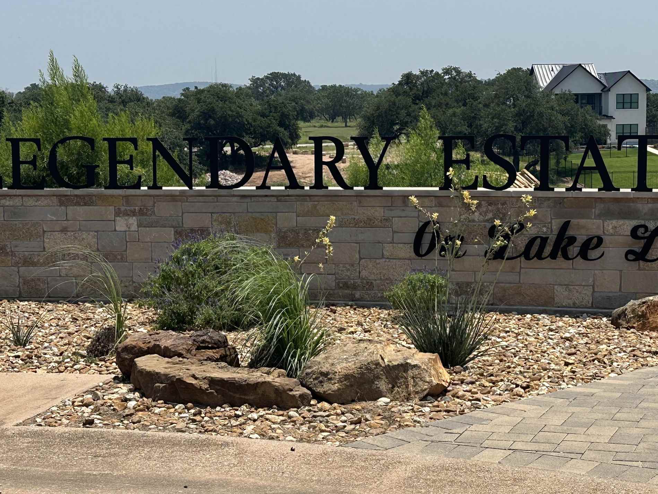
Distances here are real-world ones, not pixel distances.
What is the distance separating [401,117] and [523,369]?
193 ft

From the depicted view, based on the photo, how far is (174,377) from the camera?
31.5 feet

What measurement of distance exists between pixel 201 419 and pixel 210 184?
6721mm

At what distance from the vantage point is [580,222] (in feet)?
46.8

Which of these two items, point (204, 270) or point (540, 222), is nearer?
point (204, 270)

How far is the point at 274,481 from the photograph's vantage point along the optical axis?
7.90m

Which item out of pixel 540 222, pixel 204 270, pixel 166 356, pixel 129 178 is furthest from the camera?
pixel 129 178

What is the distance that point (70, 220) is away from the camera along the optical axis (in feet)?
51.3

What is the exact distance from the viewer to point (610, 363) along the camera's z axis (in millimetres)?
11441

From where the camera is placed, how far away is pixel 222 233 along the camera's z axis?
1528 centimetres

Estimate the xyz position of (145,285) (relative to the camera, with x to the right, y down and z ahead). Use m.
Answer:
(-2.16, 0.45, 13.16)

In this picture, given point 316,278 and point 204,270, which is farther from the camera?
point 316,278

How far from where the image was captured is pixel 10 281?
15.8m

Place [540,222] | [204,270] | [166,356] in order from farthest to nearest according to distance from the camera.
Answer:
1. [540,222]
2. [204,270]
3. [166,356]

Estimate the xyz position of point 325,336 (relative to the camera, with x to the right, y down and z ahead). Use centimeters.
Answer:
(-4, 88, 1074)

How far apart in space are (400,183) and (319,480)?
87.3ft

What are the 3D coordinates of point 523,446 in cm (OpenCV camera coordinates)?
(151, 155, 846)

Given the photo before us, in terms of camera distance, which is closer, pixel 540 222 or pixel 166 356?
pixel 166 356

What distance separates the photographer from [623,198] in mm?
14116

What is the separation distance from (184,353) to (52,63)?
58.5 feet

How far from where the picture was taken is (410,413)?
9433 mm

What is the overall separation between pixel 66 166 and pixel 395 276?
28.9ft

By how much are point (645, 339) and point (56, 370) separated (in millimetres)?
6538
